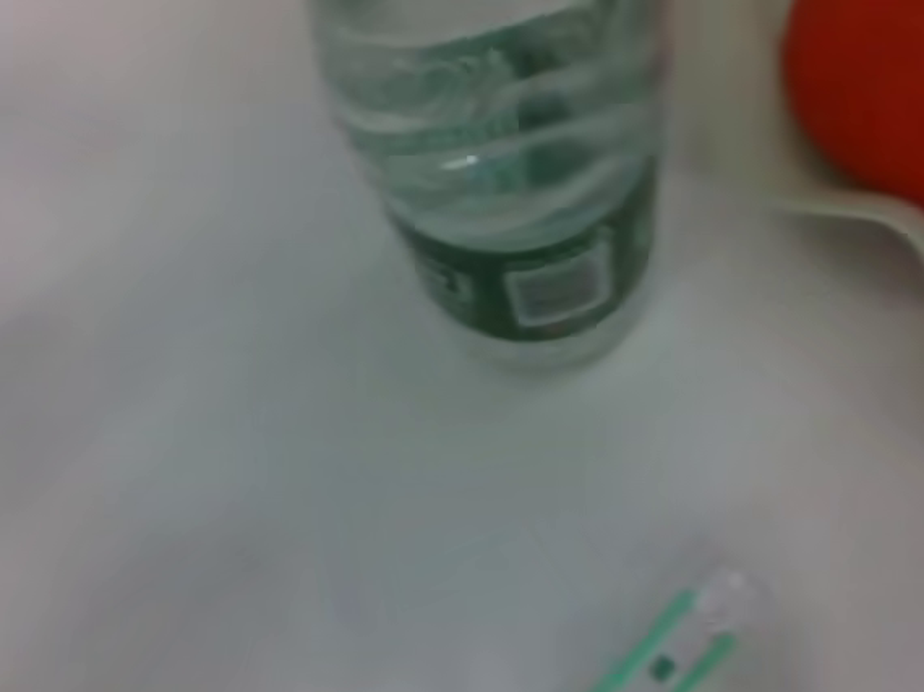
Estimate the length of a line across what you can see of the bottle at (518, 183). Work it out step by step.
True span ≈ 5.4 cm
Opposite edges: (370, 183), (655, 183)
Apparent span = 655 − 370 = 285 px
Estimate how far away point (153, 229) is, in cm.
28.9
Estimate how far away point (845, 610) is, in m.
0.227
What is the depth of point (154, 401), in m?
0.273
